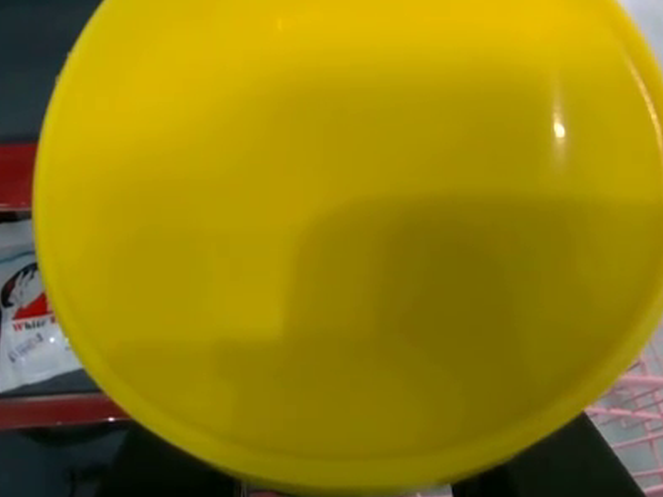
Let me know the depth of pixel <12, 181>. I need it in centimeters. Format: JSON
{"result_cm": 30.5}

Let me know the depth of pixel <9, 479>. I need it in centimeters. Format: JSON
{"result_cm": 94.8}

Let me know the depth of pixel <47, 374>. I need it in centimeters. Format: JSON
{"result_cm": 64.8}

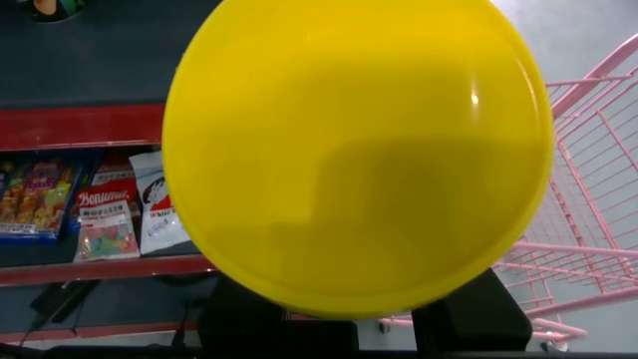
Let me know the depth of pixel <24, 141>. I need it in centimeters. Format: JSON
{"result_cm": 31.1}

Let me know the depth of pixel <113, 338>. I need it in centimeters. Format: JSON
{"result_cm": 103.4}

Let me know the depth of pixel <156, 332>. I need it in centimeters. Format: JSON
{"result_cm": 103.4}

